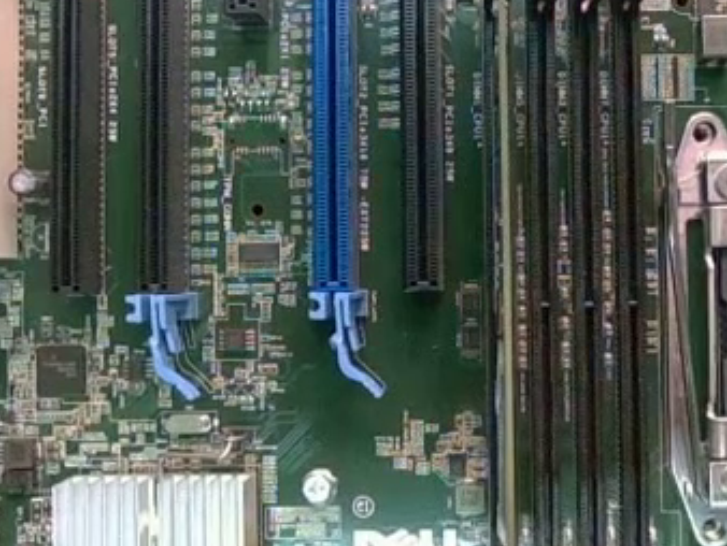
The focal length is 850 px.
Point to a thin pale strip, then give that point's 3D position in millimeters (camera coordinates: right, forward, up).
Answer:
(502, 246), at (33, 199, 6)

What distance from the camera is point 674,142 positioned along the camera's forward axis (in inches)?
7.69

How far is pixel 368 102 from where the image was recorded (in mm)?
207

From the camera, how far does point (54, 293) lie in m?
0.217

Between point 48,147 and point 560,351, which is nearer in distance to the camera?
point 560,351

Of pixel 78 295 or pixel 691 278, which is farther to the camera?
pixel 78 295

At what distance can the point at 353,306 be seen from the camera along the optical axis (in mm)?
197

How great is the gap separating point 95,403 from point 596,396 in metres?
0.120

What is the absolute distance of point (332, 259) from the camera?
200 millimetres

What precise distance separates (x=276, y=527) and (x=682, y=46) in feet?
0.499

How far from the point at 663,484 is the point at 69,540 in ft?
0.452

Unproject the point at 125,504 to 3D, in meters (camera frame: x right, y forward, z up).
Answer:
(-0.054, 0.204, -0.053)

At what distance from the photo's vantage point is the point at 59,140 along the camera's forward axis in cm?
20.9

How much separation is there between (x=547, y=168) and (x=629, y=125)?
2.2 centimetres

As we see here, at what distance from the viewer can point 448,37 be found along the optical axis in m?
0.204

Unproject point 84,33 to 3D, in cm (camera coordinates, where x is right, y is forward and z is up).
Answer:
(-6.6, 21.4, 5.8)

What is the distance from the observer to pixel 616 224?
19.6cm
